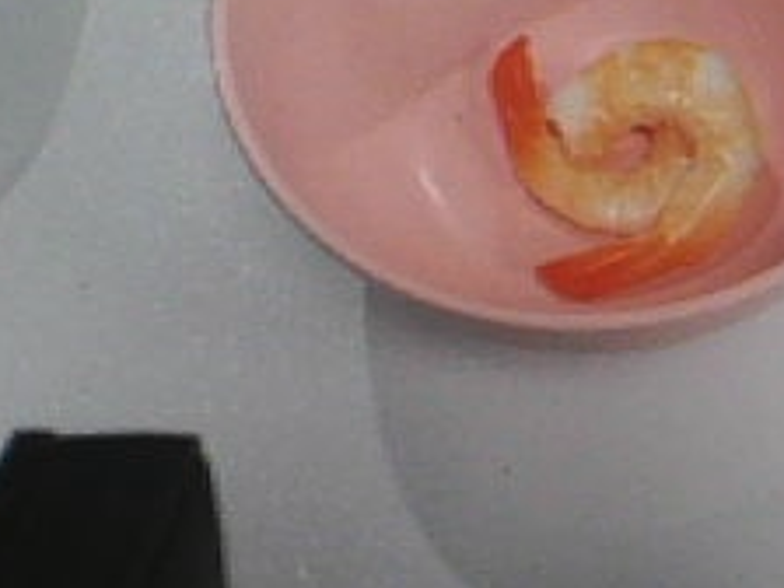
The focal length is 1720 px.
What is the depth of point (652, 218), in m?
0.333
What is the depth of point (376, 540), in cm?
31.9
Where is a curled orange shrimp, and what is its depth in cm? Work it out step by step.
Location: (642, 152)
Endpoints: (521, 177), (754, 116)
Size in pixels = sqrt((754 - 521)**2 + (177 - 116)**2) = 241 px
Real size ~ 4.8 cm
Depth = focal length * real size / size in pixels = 1720 * 4.8 / 241 = 34.3 cm
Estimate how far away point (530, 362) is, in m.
0.336
